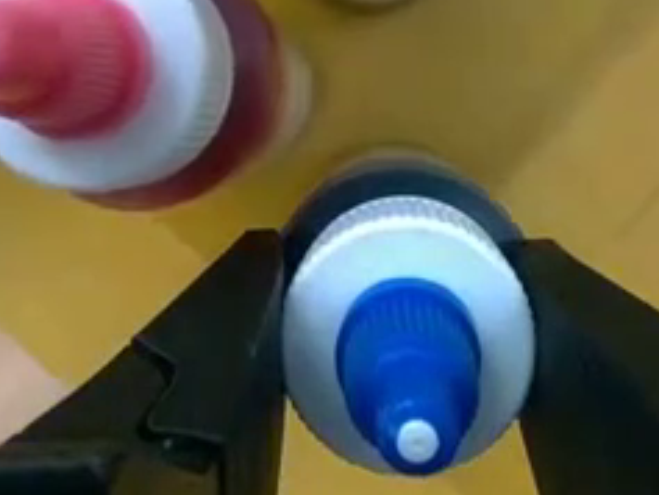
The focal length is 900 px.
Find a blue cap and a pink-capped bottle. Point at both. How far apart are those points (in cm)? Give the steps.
Blue cap: pixel (410, 354), depth ~ 8.0 cm
Pink-capped bottle: pixel (126, 70), depth ~ 8.6 cm
Difference across the image ~ 3.7 cm
Depth difference = 8.6 - 8.0 = 0.6 cm
Distance = sqrt(difference across the image**2 + depth difference**2) = sqrt(3.7**2 + 0.6**2) = 3.7 cm
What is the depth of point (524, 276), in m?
0.093
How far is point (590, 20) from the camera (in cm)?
18.5
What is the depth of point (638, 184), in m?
0.185
